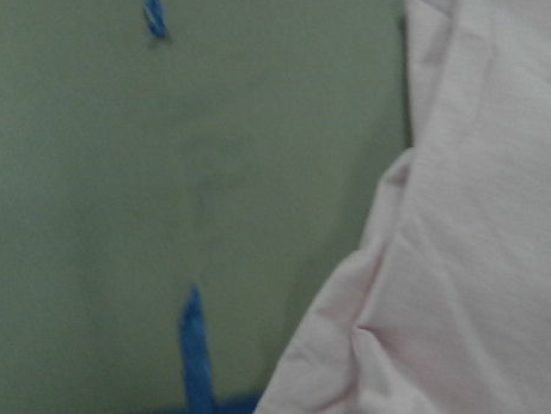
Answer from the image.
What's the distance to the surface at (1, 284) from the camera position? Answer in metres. approx. 0.21 metres
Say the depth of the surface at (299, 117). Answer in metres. approx. 0.22 metres
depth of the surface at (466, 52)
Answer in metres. approx. 0.22 metres
